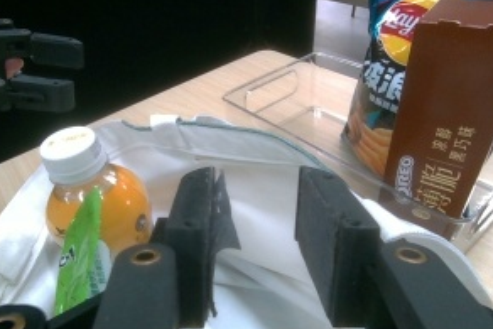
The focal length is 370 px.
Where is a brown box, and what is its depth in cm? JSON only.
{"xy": [476, 32], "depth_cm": 17.9}
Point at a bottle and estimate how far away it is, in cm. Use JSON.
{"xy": [81, 169], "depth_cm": 18.9}
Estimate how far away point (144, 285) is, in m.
0.061
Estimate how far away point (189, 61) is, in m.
1.461
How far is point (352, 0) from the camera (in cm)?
172.8
